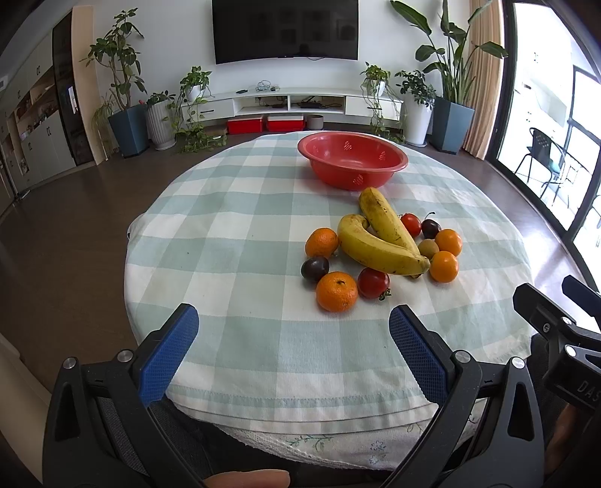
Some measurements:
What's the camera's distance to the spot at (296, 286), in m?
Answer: 0.261 meters
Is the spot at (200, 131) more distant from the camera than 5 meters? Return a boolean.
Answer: false
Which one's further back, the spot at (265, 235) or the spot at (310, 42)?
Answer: the spot at (310, 42)
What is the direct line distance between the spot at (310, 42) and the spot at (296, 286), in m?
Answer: 2.462 meters
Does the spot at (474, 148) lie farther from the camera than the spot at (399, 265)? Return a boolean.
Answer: true
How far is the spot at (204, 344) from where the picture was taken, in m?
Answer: 0.203 meters
